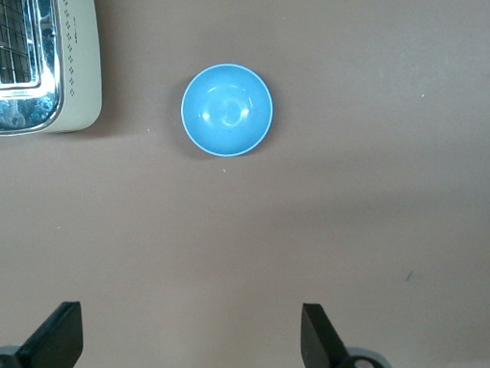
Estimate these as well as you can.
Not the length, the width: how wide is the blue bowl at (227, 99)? 13.8 centimetres
